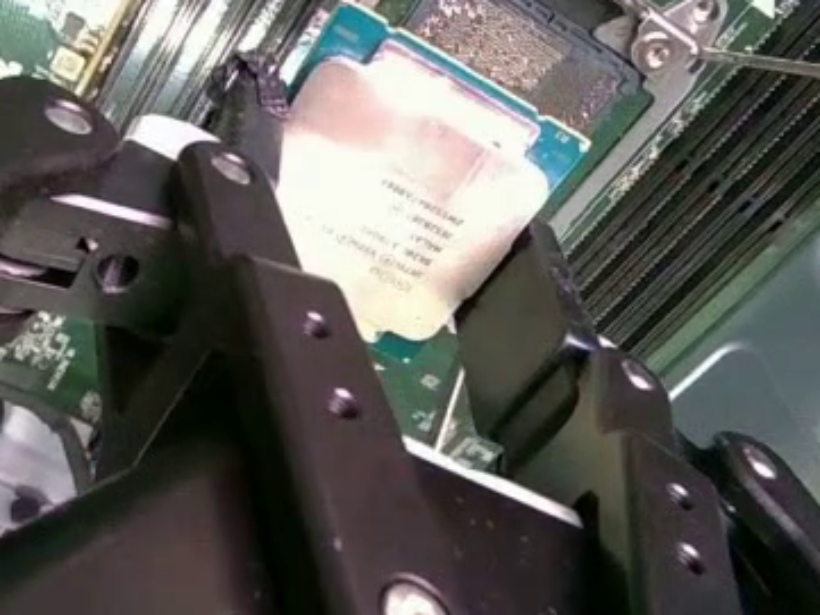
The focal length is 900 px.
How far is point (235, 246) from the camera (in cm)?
9.9
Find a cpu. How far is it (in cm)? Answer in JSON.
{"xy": [416, 173], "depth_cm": 14.4}
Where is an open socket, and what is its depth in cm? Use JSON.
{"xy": [539, 23], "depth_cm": 19.6}
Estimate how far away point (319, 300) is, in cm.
9.3
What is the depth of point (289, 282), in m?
0.093
